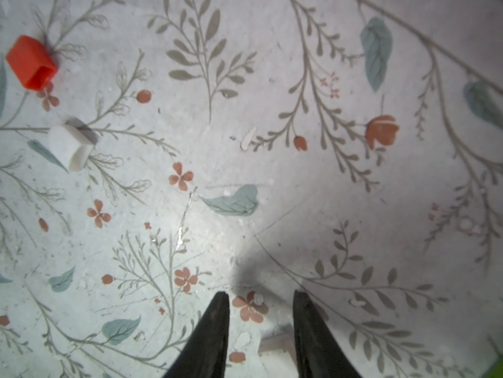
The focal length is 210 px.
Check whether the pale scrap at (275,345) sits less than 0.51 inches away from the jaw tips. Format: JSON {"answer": false}
